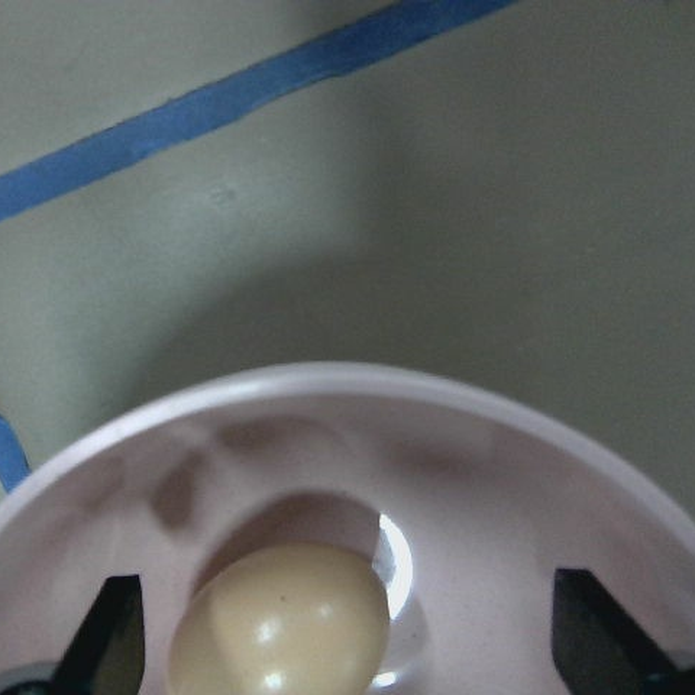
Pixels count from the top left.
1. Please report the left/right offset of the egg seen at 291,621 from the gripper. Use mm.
12 mm left
